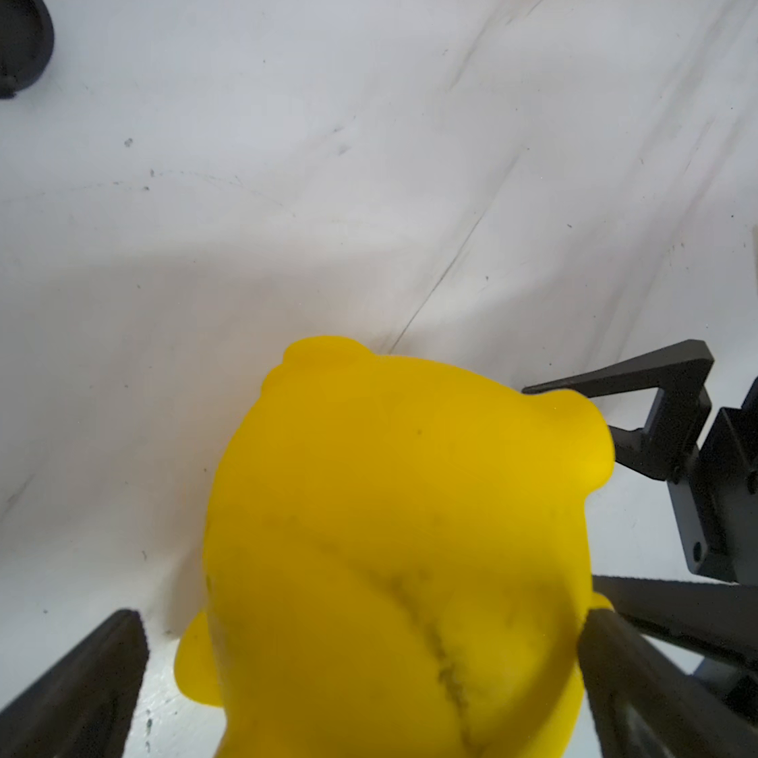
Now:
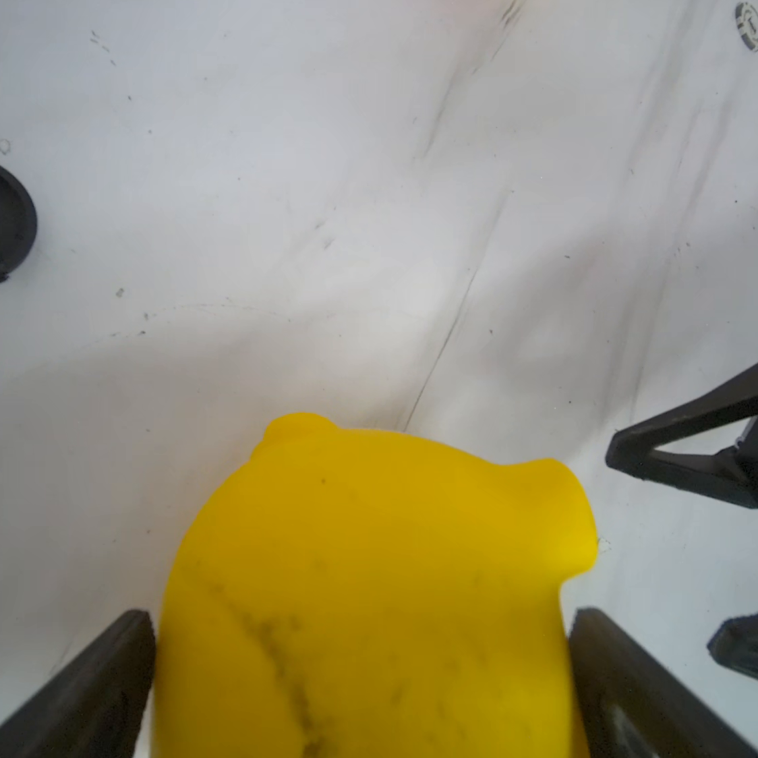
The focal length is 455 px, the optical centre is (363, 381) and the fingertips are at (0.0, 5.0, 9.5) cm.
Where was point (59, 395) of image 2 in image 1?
[51, 226]
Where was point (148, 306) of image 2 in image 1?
[155, 163]
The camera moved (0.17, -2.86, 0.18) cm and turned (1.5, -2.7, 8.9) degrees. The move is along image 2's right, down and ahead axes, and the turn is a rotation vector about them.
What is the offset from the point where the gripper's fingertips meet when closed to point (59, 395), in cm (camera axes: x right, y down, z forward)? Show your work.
Match in image 1: (51, 226)
Lens distortion: small, but non-square pixels can throw off triangulation
Depth ≈ 13.9 cm
Right of the camera = (x - centre x) · depth / focal length = (59 - 363) · 13.9 / 455 = -9.3 cm
Down from the camera = (y - centre y) · depth / focal length = (395 - 381) · 13.9 / 455 = 0.4 cm
Offset = (right, down, depth) - fingertips = (-9.3, 0.4, 13.9) - (0.0, 5.0, 9.5) = (-9.3, -4.6, 4.4) cm
Is that point where the fingertips would close? no
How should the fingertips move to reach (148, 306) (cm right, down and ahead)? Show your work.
Match in image 1: (155, 163)
Lens distortion: small, but non-square pixels can throw off triangulation
Depth ≈ 15.3 cm
Right of the camera = (x - centre x) · depth / focal length = (148 - 363) · 15.3 / 455 = -7.2 cm
Down from the camera = (y - centre y) · depth / focal length = (306 - 381) · 15.3 / 455 = -2.5 cm
Offset = (right, down, depth) - fingertips = (-7.2, -2.5, 15.3) - (0.0, 5.0, 9.5) = (-7.2, -7.5, 5.8) cm
Is that point where the fingertips would close? no
